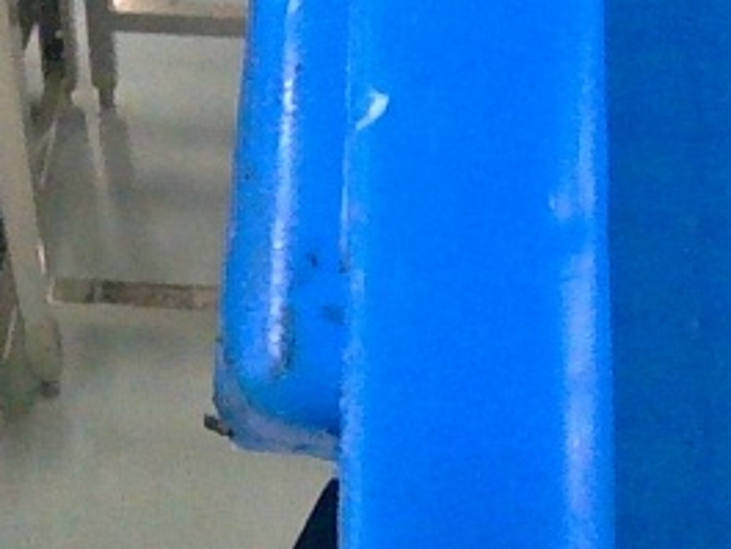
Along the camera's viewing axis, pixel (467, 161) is 6.6 centimeters out.
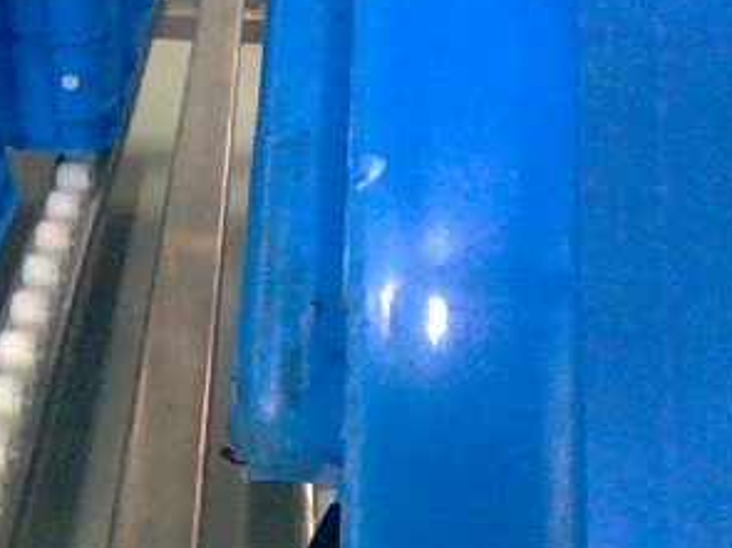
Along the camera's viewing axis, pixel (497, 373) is 6.4 centimeters out.
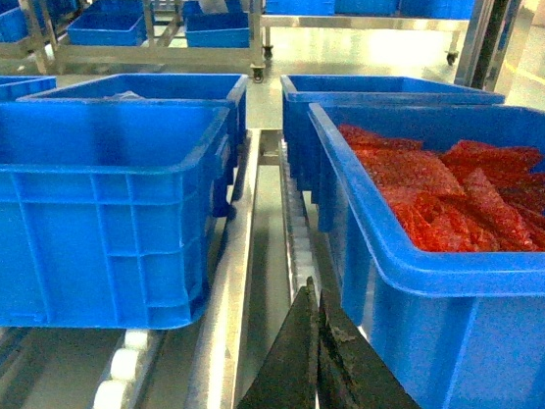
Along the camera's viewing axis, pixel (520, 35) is 87.1 centimeters out.
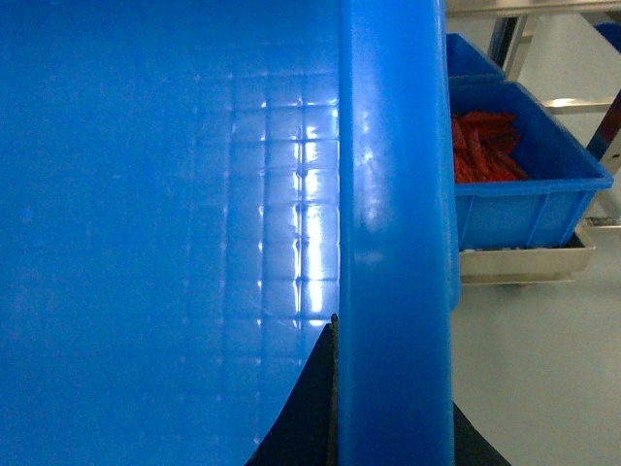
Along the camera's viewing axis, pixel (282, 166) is 22.5 centimeters out.
